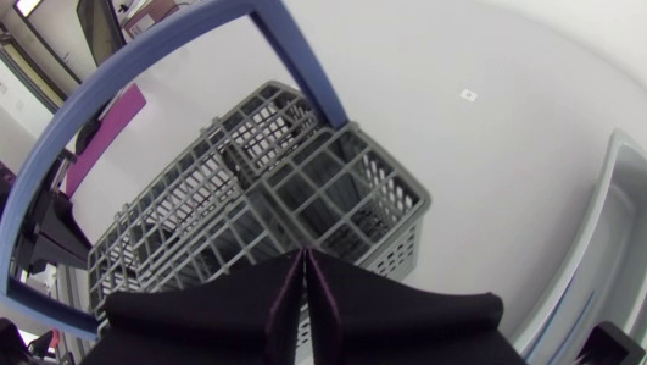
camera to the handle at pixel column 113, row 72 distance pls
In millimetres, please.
74 mm

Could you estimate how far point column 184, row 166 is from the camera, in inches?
6.7 in

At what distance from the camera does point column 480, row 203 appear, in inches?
8.7 in

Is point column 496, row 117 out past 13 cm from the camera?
yes

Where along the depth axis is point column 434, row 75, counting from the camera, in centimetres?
31.3 cm

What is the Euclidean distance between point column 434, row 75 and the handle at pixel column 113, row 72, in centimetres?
33.7 cm

